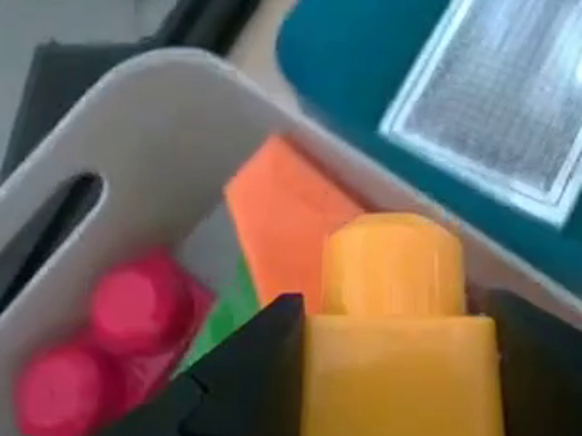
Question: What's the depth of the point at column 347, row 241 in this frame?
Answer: 10.1 cm

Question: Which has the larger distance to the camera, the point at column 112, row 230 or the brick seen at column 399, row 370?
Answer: the point at column 112, row 230

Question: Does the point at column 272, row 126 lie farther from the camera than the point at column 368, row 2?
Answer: no

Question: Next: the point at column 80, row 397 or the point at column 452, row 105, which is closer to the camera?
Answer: the point at column 80, row 397

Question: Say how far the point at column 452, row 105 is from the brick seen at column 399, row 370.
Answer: 12.8 cm

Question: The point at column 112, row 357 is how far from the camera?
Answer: 18.0 cm

